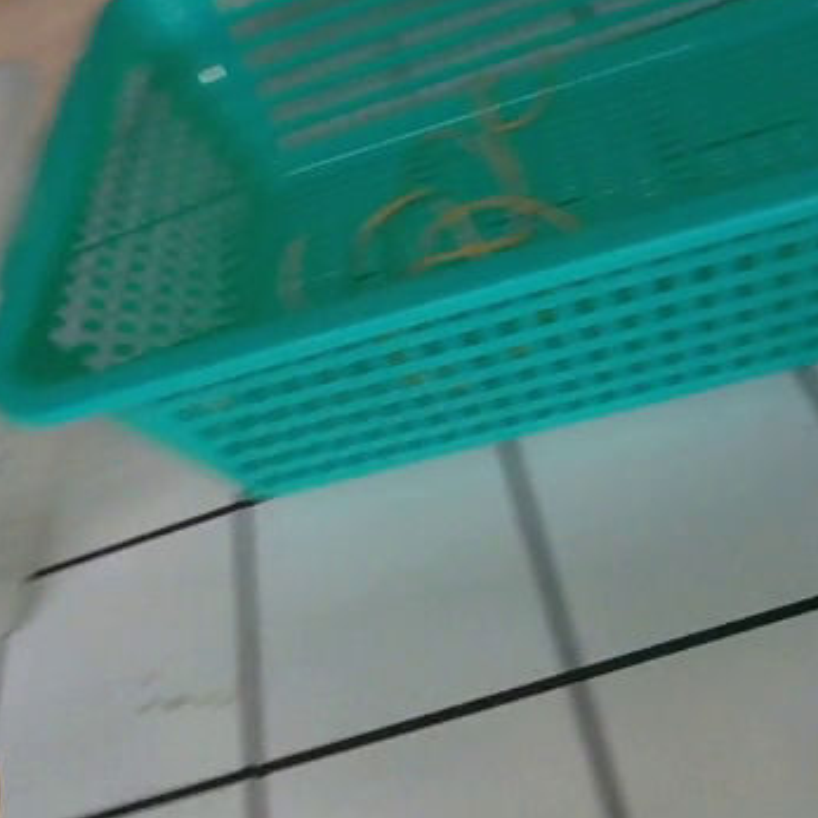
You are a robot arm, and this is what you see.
In which direction and by how much should the end effector translate sideways to align with the teal latticed plastic basket at (661, 333) (mm)?
65 mm right.
Along the approach axis only, how far from the fingertips to the teal latticed plastic basket at (661, 333) (mm)?
180 mm.
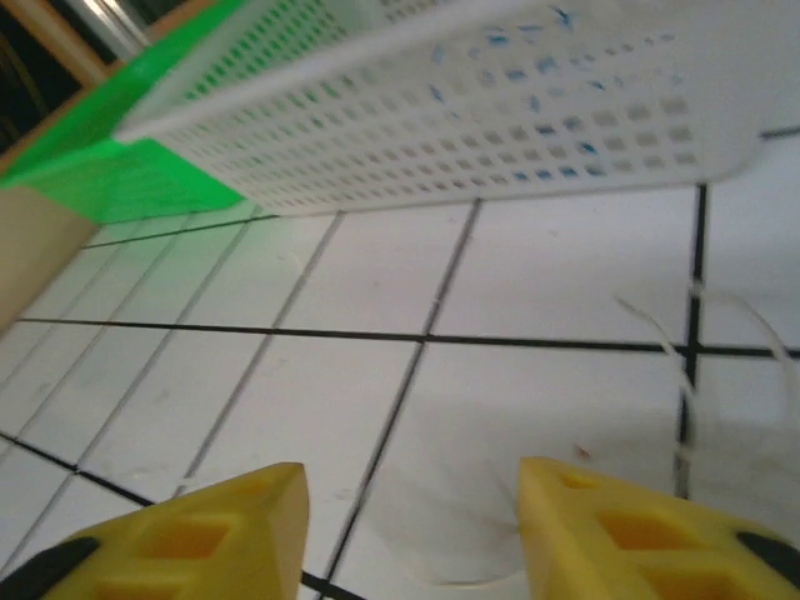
In which direction and by how much should the end effector translate sideways to align with the white basket at (500, 125) (mm)?
35 mm right.
Along the approach axis only, how far from the fingertips to the white basket at (500, 125) (mm)?
128 mm.
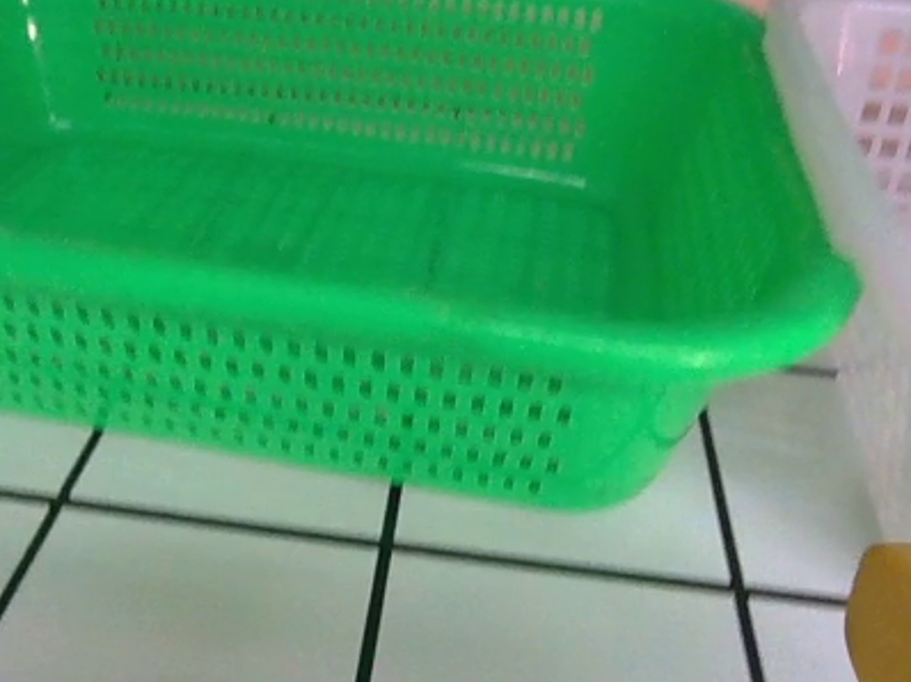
In which direction and by how much should the end effector translate sideways to align with the green basket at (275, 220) (mm)?
52 mm left.
Along the approach axis only, how far from the fingertips to the green basket (mm)?
294 mm.
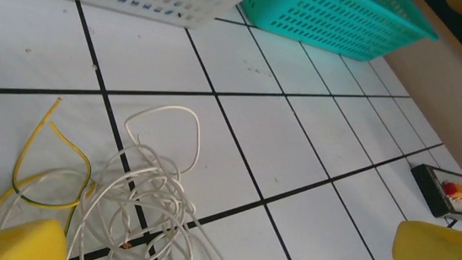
In which direction and by how much should the end effector translate sideways to align with the teal basket at (351, 13) (mm)?
151 mm right.
Along the approach axis only, how far from the fingertips to the teal basket at (351, 13) (mm)?
344 mm.
